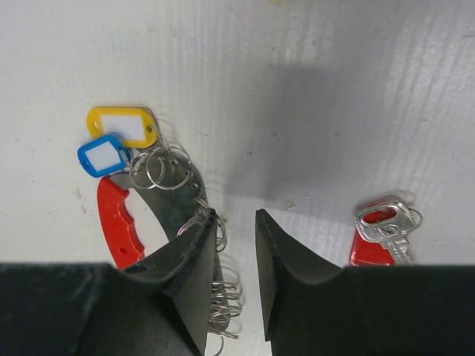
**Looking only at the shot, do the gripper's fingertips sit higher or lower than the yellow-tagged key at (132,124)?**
Lower

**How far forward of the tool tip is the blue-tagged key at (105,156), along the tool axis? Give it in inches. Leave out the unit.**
1.7

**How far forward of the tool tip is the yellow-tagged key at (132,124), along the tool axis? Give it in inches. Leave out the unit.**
1.8

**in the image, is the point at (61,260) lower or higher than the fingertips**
Lower

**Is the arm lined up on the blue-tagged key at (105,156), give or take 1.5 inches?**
No

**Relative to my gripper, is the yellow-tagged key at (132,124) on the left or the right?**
left

